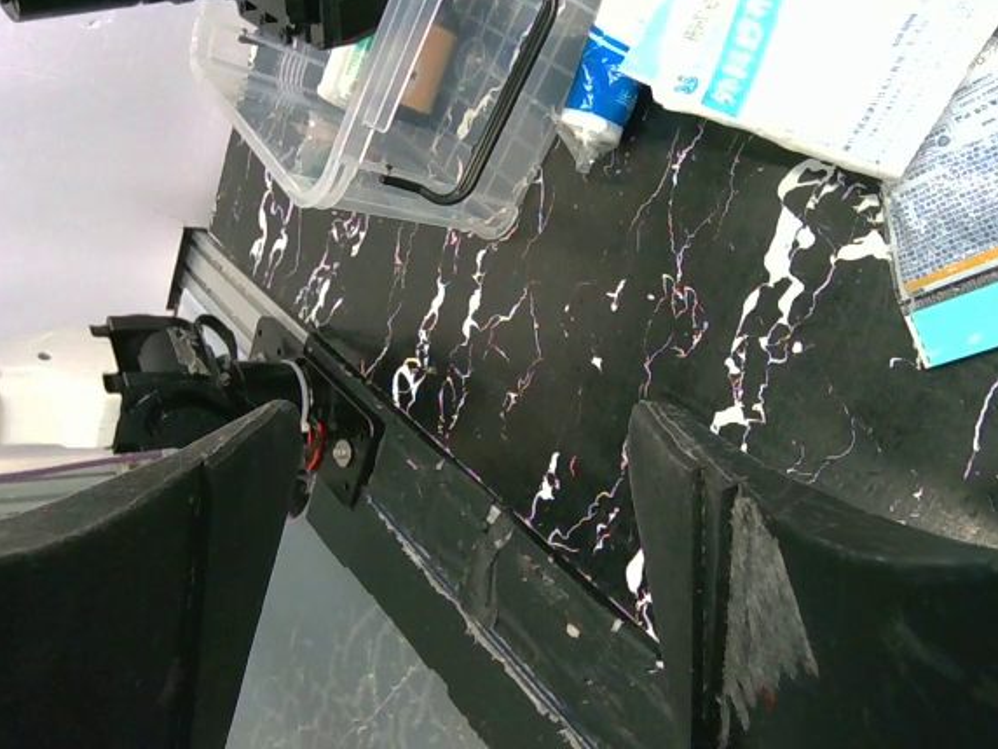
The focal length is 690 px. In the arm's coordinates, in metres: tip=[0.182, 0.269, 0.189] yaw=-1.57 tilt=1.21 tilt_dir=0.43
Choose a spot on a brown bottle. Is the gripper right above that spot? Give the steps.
Brown bottle: at (431, 67)
Where the gripper would land: (799, 419)
Error right in the picture: about -0.103 m
Error up in the picture: about 0.149 m
Picture right, in the arm's axes = (cos(yaw), sin(yaw)) = (cos(-1.57), sin(-1.57)) = (0.001, -1.000)
Picture up, in the arm's axes = (-sin(yaw), cos(yaw)) = (1.000, 0.001)
Move = error right * picture right + error up * picture up = -0.103 * (0.001, -1.000) + 0.149 * (1.000, 0.001) = (0.149, 0.103) m
Target = tip + move = (0.182, 0.269) + (0.149, 0.103) = (0.331, 0.372) m
Length of the move = sqrt(0.149^2 + 0.103^2) = 0.181 m
Lined up (within 0.02 m)? 0.181 >= 0.02, so no
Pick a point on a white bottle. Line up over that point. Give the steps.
White bottle: at (597, 110)
Where the gripper would land: (799, 419)
Error right in the picture: about -0.069 m
Error up in the picture: about 0.140 m
Picture right, in the arm's axes = (cos(yaw), sin(yaw)) = (cos(-1.57), sin(-1.57)) = (0.001, -1.000)
Picture up, in the arm's axes = (-sin(yaw), cos(yaw)) = (1.000, 0.001)
Move = error right * picture right + error up * picture up = -0.069 * (0.001, -1.000) + 0.140 * (1.000, 0.001) = (0.140, 0.069) m
Target = tip + move = (0.182, 0.269) + (0.140, 0.069) = (0.322, 0.338) m
Length of the move = sqrt(0.140^2 + 0.069^2) = 0.156 m
Lined up before moving (within 0.02 m)? 0.156 >= 0.02, so no
